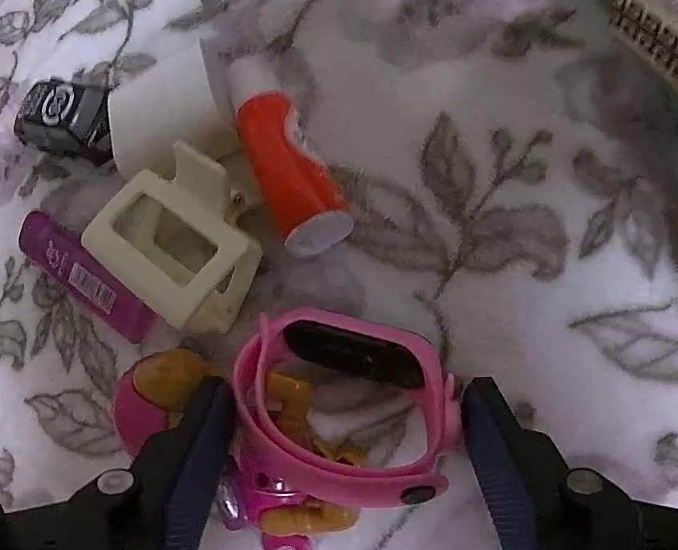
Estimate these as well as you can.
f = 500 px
Tell me how far into the scene pixel column 604, row 185 sits, measured from the camera.
A) 25.4 centimetres B) 13.9 centimetres
B

Which is the far one, pixel column 582, row 342 or pixel column 651, row 62?
A) pixel column 651, row 62 B) pixel column 582, row 342
B

Which of the two, pixel column 260, row 503 or pixel column 456, row 143, is further from the camera?
A) pixel column 260, row 503 B) pixel column 456, row 143
B

Judge whether pixel column 372, row 448 lies more than 7 centimetres away from the camera.
A) Yes B) No
A

Camera-to-pixel column 113, row 223 range?
A) 97.2 centimetres B) 27.6 centimetres C) 51.8 centimetres D) 14.7 centimetres
D

Give an estimate of the distance between pixel column 113, row 223 and pixel column 260, row 503.
A) 6.6 centimetres B) 9.7 centimetres C) 14.3 centimetres
B

Estimate, in the real 3D scene, the distance from pixel column 582, row 342 to pixel column 604, row 185.
A) 2.5 centimetres B) 5.0 centimetres
B

